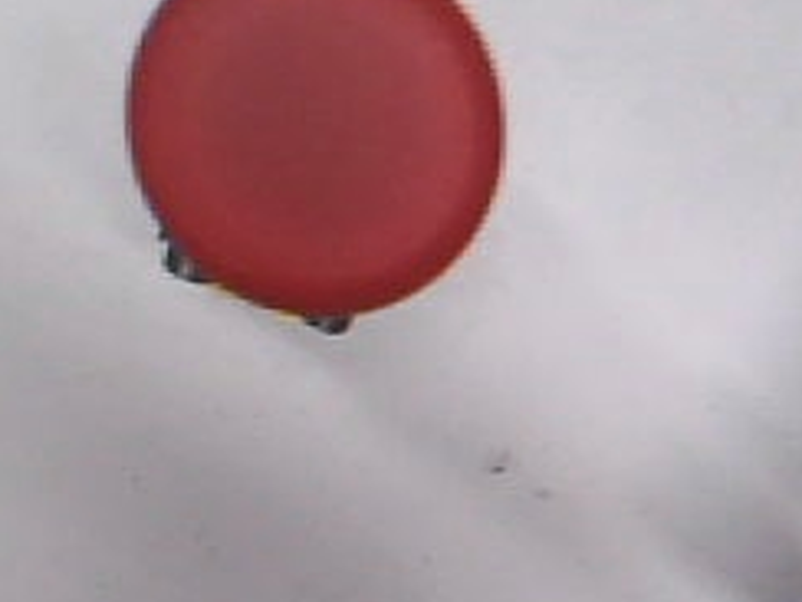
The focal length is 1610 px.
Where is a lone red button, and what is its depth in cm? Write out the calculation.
Location: (317, 120)
Opposite edges: (137, 57), (497, 192)
Apparent size = √((497 - 137)² + (192 - 57)²) = 384 px
Physical size ≈ 3.8 cm
Distance from the camera = focal length × physical size / apparent size = 1610 × 3.8 / 384 = 15.9 cm
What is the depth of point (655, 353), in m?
0.245
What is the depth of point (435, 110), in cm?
16.1
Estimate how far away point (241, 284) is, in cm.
16.3
